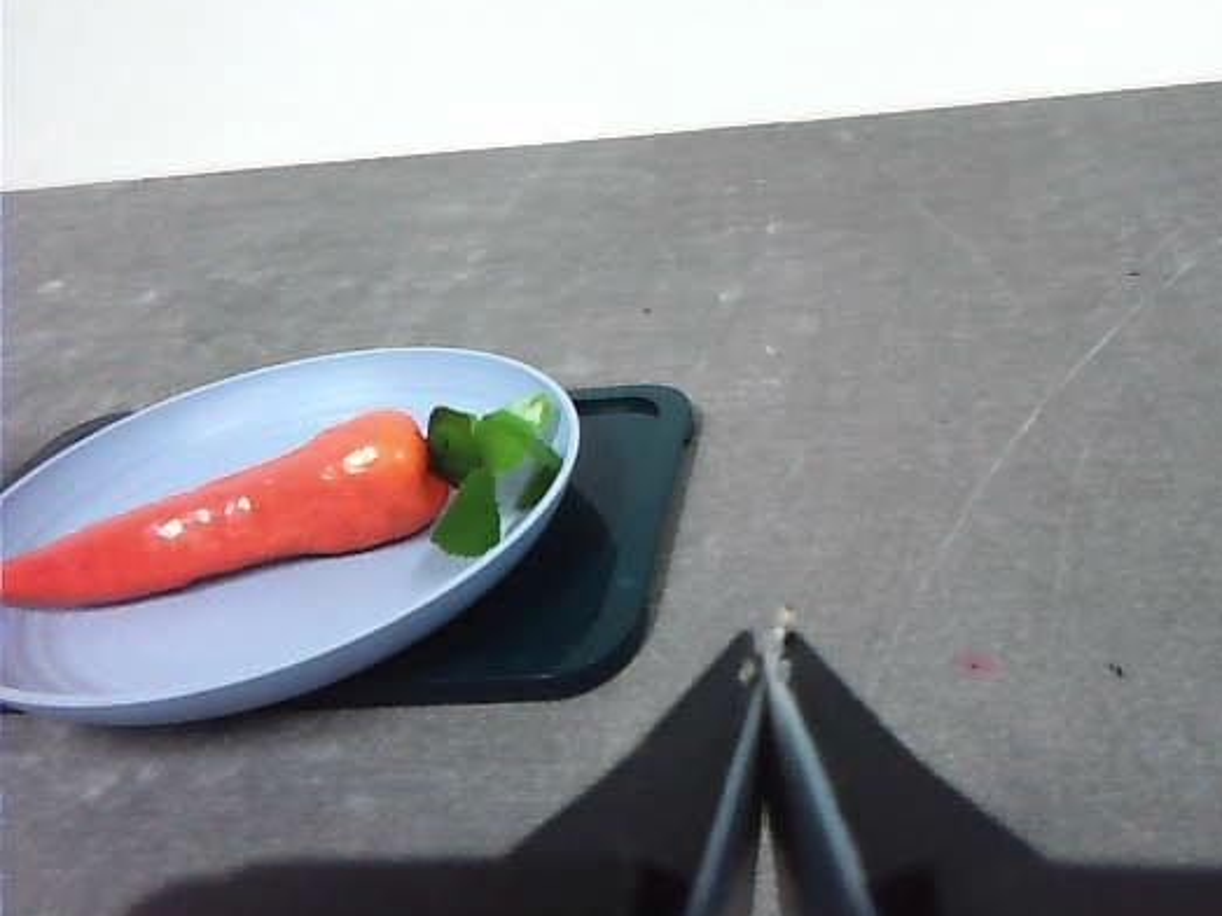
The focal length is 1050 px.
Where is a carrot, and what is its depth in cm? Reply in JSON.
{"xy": [356, 487], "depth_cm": 32.8}
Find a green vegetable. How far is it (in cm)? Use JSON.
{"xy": [470, 447], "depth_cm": 33.3}
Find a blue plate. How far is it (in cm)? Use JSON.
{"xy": [251, 639], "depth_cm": 31.8}
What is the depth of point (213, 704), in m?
0.276
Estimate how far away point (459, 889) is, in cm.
5.6
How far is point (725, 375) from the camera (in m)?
0.443
